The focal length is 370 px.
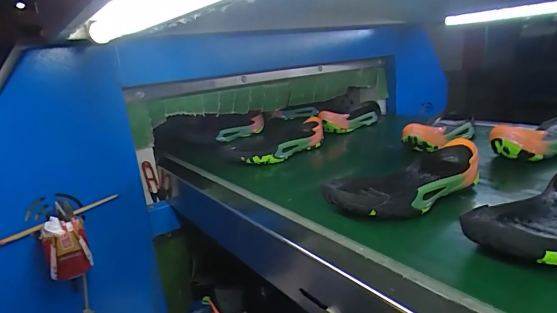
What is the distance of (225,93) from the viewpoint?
83.3 centimetres

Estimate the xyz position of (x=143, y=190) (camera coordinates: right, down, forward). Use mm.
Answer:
(-278, 69, 760)

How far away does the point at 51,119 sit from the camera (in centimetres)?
72.5

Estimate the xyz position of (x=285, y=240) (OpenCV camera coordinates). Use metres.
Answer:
(0.008, 0.097, 0.425)

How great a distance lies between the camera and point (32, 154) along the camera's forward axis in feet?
2.431

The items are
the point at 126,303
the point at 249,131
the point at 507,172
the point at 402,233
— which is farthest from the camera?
the point at 249,131

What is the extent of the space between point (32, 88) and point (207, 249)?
519mm

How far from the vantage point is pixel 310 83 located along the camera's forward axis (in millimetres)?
942

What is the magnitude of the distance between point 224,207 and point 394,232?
9.44 inches

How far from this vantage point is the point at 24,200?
2.468 feet

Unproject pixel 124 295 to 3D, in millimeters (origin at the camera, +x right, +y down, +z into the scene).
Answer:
(-328, 296, 785)

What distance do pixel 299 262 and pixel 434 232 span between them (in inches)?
6.13

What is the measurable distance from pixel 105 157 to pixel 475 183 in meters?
0.669

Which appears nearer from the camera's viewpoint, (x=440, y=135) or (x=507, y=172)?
(x=507, y=172)

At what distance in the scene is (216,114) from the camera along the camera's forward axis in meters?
0.859

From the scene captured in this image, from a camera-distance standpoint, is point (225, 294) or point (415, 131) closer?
point (415, 131)

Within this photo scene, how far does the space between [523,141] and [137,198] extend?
27.98 inches

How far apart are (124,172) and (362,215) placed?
512 millimetres

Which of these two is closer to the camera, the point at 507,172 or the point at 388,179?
the point at 388,179

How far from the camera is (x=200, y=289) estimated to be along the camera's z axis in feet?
3.227

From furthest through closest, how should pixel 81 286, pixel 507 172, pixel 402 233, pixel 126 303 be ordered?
pixel 126 303
pixel 81 286
pixel 507 172
pixel 402 233

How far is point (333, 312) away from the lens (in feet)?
1.209

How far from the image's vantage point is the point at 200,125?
86.3 centimetres
